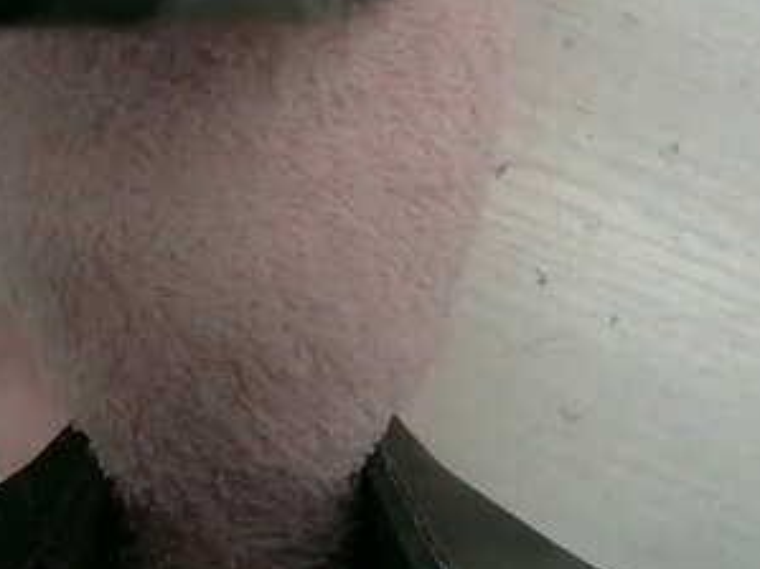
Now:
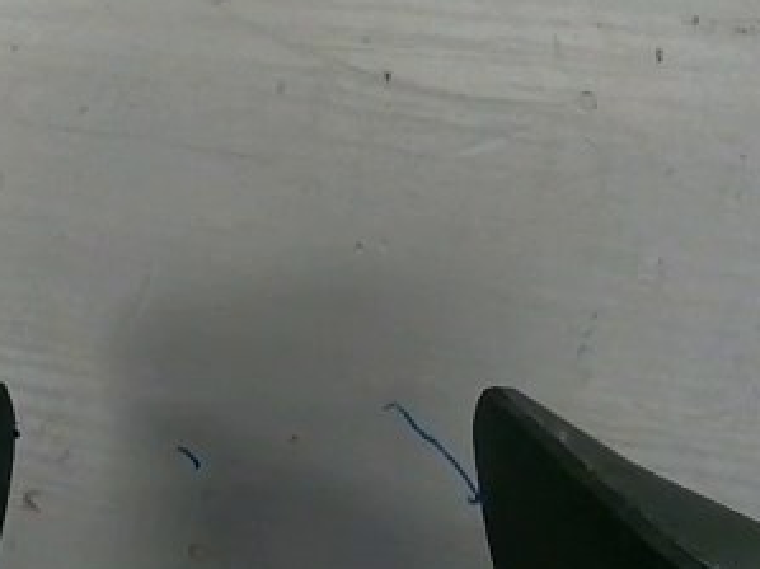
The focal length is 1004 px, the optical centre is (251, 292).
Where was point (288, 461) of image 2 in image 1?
out of view
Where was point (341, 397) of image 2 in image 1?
out of view
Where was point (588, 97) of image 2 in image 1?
out of view
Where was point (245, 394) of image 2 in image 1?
out of view
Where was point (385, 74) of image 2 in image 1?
out of view
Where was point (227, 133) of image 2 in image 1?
out of view
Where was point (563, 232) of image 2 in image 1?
out of view
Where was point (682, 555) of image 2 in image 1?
on the gripper
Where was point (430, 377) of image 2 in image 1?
out of view
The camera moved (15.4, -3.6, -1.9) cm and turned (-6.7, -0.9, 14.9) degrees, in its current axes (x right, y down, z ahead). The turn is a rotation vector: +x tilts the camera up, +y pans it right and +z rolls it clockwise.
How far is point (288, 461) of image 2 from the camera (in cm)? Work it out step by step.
In image 1: out of view, so can't triangulate
Estimated depth ≈ 18.1 cm
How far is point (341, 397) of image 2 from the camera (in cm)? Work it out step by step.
In image 1: out of view, so can't triangulate
Estimated depth ≈ 18.0 cm
